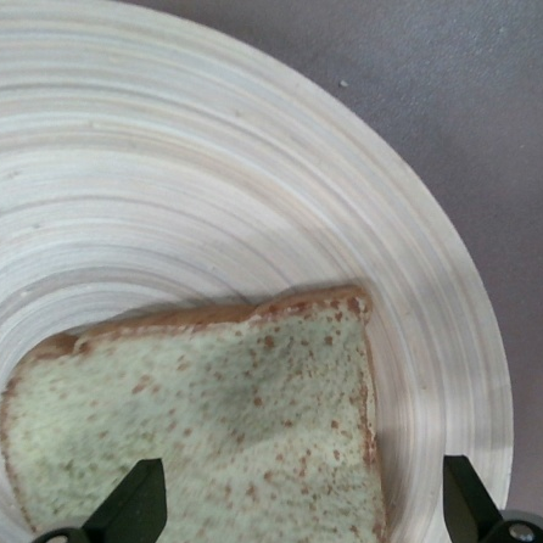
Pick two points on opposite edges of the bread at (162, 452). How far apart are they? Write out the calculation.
Physical size ≈ 14.0 cm
Endpoints: (6, 466), (372, 434)
Apparent size = sqrt((372 - 6)^2 + (466 - 434)^2) = 367 px
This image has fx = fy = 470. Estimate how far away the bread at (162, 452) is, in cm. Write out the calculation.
Distance = focal length * physical size / apparent size = 470 * 14.0 / 367 = 17.9 cm
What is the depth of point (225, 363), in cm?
16.7
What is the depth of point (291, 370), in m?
0.167
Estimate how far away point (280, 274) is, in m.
0.164
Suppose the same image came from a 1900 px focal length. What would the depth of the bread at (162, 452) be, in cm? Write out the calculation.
Distance = focal length * physical size / apparent size = 1900 * 14.0 / 367 = 72.5 cm
